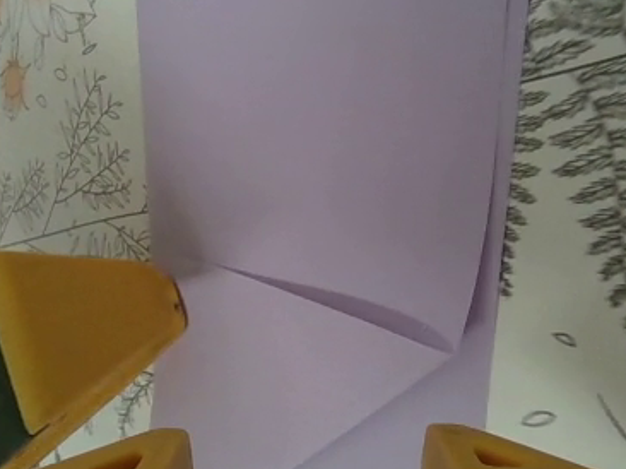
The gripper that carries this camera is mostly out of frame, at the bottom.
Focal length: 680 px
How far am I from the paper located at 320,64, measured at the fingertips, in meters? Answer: around 0.07 meters
